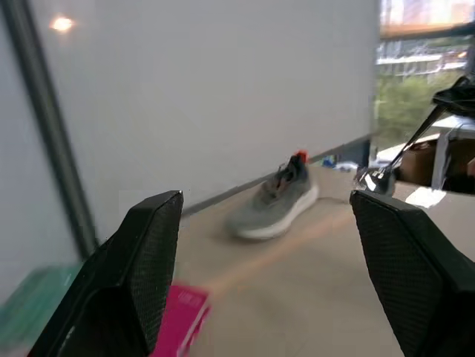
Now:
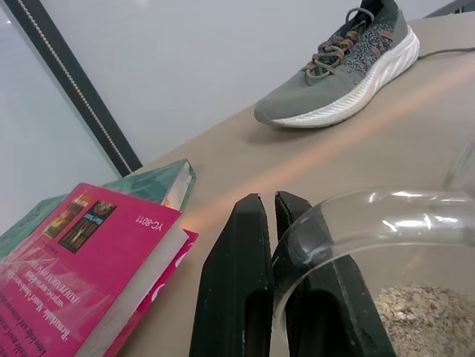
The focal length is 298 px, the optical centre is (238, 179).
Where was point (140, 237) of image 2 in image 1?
[186, 305]
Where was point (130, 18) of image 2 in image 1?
[123, 124]
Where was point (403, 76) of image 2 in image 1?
[308, 210]
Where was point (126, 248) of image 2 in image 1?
[178, 311]
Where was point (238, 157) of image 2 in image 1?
[209, 251]
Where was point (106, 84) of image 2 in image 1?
[90, 168]
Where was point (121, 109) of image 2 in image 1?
[96, 189]
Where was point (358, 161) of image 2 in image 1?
[287, 266]
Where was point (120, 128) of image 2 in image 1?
[91, 204]
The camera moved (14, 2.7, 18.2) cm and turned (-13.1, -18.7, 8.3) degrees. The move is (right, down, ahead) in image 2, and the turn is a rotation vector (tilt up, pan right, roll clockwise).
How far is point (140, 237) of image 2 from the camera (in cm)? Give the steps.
In image 1: (186, 305)
Lens distortion: small
Without the rotation = (186, 305) rotated by (13.1, 18.7, -8.3) degrees = (297, 230)
Disparity in x = 297 − 140 = 157 px
Pixels from centre = 297 − 238 = 59 px
Depth = (focal length × move right − pixels from centre × move ahead) / disparity = (298 × 14 − 59 × 18.2) / 157 = (4172 − 1073.8) / 157 = 3098.2 / 157 = 19.7 cm
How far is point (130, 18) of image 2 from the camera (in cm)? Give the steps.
In image 1: (123, 124)
Lens distortion: small
Without the rotation = (123, 124) rotated by (13.1, 18.7, -8.3) degrees = (210, 66)
Disparity in x = 210 − 130 = 80 px
Pixels from centre = 210 − 238 = -28 px
Depth = (focal length × move right − pixels from centre × move ahead) / disparity = (298 × 14 − (-28) × 18.2) / 80 = (4172 − (-509.6)) / 80 = 4681.6 / 80 = 58.5 cm
